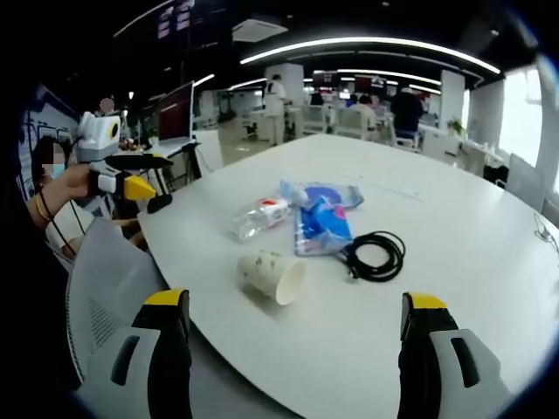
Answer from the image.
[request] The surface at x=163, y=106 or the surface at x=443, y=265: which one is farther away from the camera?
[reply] the surface at x=163, y=106
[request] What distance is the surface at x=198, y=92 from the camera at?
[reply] approx. 4.070 metres
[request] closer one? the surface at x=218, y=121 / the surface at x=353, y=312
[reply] the surface at x=353, y=312
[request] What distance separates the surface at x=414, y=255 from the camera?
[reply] approx. 0.292 metres
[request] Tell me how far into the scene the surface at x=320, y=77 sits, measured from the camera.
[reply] approx. 2.877 metres
